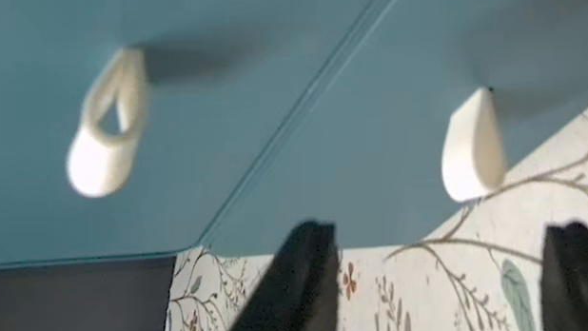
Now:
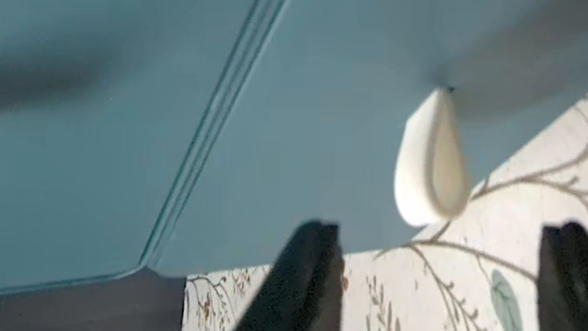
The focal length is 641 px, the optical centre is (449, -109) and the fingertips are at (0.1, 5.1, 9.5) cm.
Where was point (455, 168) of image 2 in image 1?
[495, 150]
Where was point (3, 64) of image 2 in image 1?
[182, 46]
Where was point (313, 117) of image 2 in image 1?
[384, 108]
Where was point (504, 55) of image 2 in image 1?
[538, 63]
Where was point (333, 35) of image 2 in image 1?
[408, 49]
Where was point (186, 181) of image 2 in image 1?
[264, 160]
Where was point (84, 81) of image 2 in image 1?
[227, 63]
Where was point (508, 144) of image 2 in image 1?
[526, 145]
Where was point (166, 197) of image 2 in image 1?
[244, 175]
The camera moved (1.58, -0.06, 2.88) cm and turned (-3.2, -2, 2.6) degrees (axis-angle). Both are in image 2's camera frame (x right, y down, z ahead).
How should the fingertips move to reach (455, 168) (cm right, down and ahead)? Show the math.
Match in image 1: (495, 150)
Lens distortion: small
Without the rotation = (495, 150) rotated by (3.2, 2, -2.6) degrees = (527, 107)
Parallax in x = 527 − 455 = 72 px
Pixels from centre = 527 − 449 = 78 px
Depth = (focal length × move right − pixels from centre × move ahead) ÷ parallax = (641 × 1.58 − 78 × 2.88) ÷ 72 = (1012.78 − 224.64) ÷ 72 = 788.14 ÷ 72 = 10.9 cm
Right of the camera ≈ 0.1 cm
Down from the camera ≈ 4.4 cm
Offset = (right, down, depth) − fingertips = (0.1, 4.4, 10.9) − (0.1, 5.1, 9.5) = (0.0, -0.7, 1.4) cm
Between the fingers? no
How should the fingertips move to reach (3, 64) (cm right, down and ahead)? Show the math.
Match in image 1: (182, 46)
Lens distortion: small
Without the rotation = (182, 46) rotated by (3.2, 2, -2.6) degrees = (217, 18)
Parallax in x = 217 − 3 = 214 px
Pixels from centre = 217 − 449 = -232 px
Depth = (focal length × move right − pixels from centre × move ahead) ÷ parallax = (641 × 1.58 − (-232) × 2.88) ÷ 214 = (1012.78 − (-668.16)) ÷ 214 = 1680.94 ÷ 214 = 7.9 cm
Right of the camera = (x − centre x) × depth ÷ focal length = (3 − 449) × 7.9 ÷ 641 = -5.5 cm
Down from the camera = (y − centre y) × depth ÷ focal length = (64 − (-109)) × 7.9 ÷ 641 = 2.1 cm
Offset = (right, down, depth) − fingertips = (-5.5, 2.1, 7.9) − (0.1, 5.1, 9.5) = (-5.6, -3.0, -1.6) cm
Between the fingers? no
